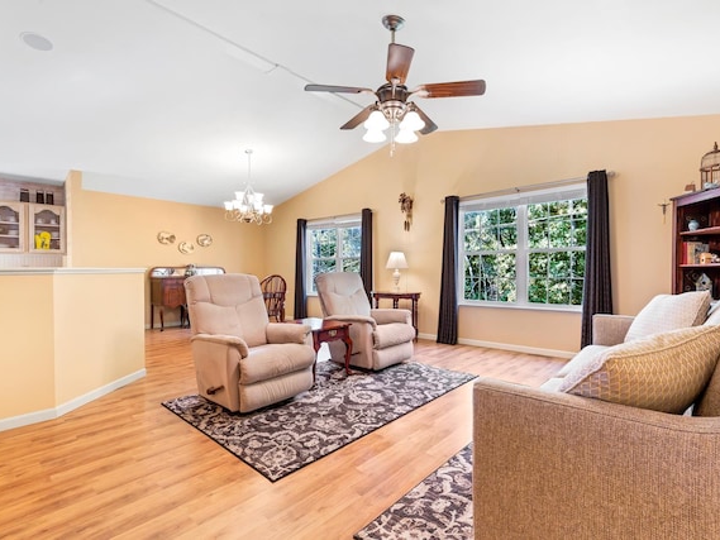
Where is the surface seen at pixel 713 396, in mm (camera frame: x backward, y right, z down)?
(-1078, 1021, 366)

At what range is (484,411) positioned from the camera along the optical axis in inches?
45.4

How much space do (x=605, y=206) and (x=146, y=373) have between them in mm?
5101

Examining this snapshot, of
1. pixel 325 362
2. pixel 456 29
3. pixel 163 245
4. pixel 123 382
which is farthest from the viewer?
pixel 163 245

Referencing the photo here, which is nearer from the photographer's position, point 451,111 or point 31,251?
point 451,111

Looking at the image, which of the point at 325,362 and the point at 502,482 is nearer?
the point at 502,482

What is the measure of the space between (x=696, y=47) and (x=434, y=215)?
130 inches

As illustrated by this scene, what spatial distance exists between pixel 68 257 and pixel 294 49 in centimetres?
462

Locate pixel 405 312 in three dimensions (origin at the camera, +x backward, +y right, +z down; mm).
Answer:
(-4202, 516, 486)

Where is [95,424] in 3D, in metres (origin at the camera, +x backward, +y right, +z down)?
(-2.56, -1.83, 1.07)

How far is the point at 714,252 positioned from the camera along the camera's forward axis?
3362mm

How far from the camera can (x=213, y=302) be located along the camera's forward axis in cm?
303

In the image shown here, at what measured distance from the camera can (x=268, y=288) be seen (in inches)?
269

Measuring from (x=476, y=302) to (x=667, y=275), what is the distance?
2.09 meters

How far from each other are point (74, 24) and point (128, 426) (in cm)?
301

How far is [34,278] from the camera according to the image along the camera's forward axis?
2617 mm

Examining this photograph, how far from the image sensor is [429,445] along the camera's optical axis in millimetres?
2288

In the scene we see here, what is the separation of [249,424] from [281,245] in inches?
219

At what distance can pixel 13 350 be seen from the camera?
8.28 ft

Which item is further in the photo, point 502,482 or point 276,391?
point 276,391

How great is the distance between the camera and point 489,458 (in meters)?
1.13

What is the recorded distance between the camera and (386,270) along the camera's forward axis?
19.9ft

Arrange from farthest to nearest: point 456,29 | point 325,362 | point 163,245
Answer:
1. point 163,245
2. point 325,362
3. point 456,29
